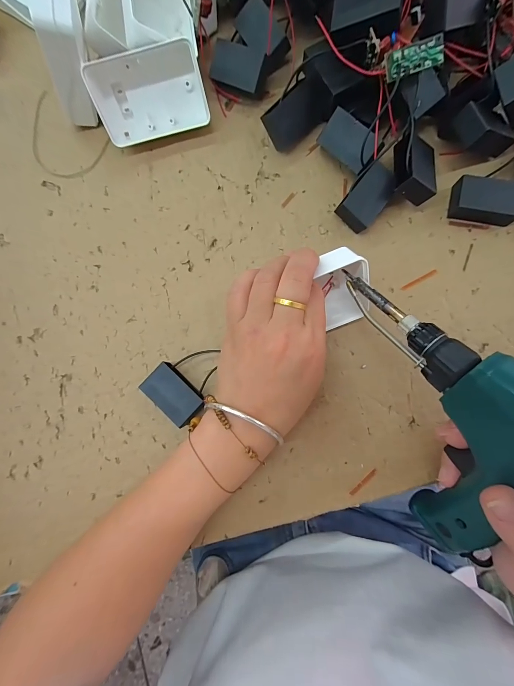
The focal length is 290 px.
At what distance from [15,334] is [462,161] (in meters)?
0.42

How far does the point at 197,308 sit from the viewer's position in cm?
25.8

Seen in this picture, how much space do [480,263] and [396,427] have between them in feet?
0.50

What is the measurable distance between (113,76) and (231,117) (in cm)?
10.1

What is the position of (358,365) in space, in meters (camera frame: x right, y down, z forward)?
(0.083, 0.019, 0.243)

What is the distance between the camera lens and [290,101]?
253 millimetres

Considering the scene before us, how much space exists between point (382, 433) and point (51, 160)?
387 millimetres

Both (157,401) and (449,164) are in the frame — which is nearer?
(157,401)

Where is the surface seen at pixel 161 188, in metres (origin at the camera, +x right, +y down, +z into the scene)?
(-0.088, -0.142, 0.271)

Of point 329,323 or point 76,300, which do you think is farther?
point 76,300

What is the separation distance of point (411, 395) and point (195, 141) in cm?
29.5

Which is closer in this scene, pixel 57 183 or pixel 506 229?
pixel 506 229

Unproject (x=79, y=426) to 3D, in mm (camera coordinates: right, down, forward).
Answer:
(-152, 72, 252)

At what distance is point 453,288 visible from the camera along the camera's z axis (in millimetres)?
244

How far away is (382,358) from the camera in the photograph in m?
0.24

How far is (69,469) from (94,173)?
26.8 centimetres

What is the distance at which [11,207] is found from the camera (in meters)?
0.28

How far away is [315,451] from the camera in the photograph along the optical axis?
0.782 ft

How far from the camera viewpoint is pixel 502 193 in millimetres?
236

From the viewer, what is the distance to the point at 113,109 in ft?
0.86

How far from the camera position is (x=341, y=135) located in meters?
0.24
